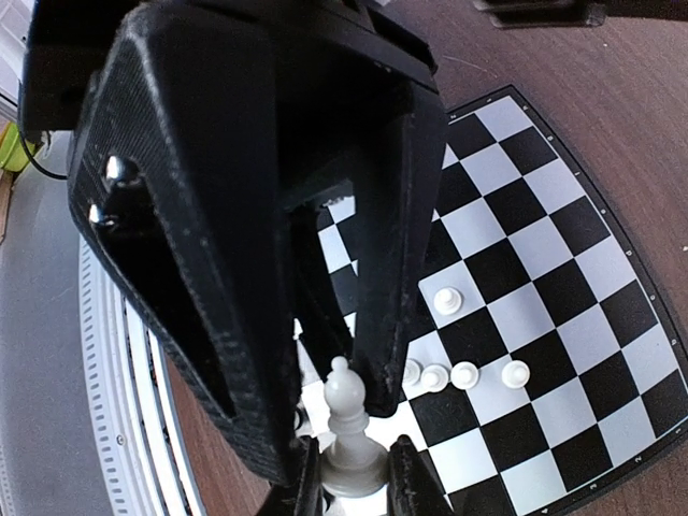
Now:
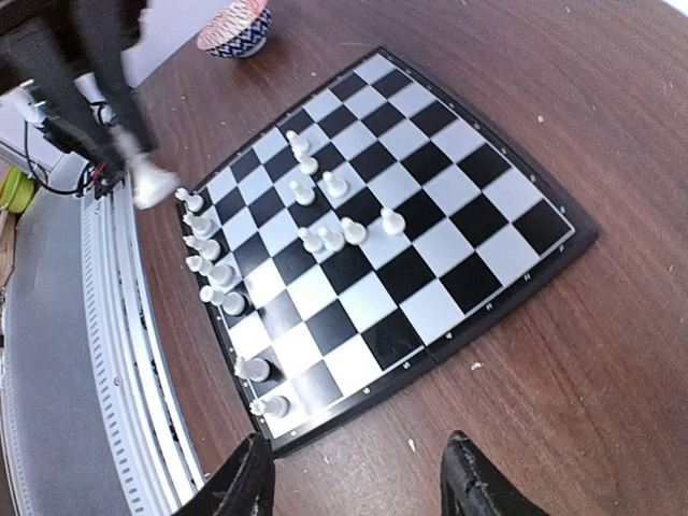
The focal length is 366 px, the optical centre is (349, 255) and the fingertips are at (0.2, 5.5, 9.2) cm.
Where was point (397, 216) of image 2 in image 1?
[521, 365]
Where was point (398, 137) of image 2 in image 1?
[534, 241]
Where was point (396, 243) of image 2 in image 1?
[512, 398]
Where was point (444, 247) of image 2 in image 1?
[565, 413]
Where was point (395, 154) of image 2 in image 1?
[528, 268]
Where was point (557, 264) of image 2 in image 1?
[668, 449]
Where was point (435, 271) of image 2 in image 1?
[550, 440]
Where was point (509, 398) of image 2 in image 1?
out of view
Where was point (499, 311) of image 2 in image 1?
[600, 492]
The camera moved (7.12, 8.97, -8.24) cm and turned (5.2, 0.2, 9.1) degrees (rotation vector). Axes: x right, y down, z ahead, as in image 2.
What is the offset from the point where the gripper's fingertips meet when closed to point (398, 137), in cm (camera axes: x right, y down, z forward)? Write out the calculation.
In image 1: (534, 241)
Lens distortion: too large to triangulate
Depth ≈ 28.8 cm
Right of the camera ≈ 4.0 cm
Down from the camera ≈ -9.7 cm
From the fingertips = (right, down, depth) − fingertips = (4.0, -9.7, 28.8) − (0.2, 5.5, 9.2) = (3.8, -15.2, 19.6) cm
Between the fingers? no
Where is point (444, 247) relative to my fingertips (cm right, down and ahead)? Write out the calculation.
In image 1: (565, 413)
Lens distortion: too large to triangulate
Depth ≈ 24.3 cm
Right of the camera ≈ 6.5 cm
Down from the camera ≈ -0.5 cm
From the fingertips = (right, down, depth) − fingertips = (6.5, -0.5, 24.3) − (0.2, 5.5, 9.2) = (6.3, -6.0, 15.1) cm
Between the fingers? no
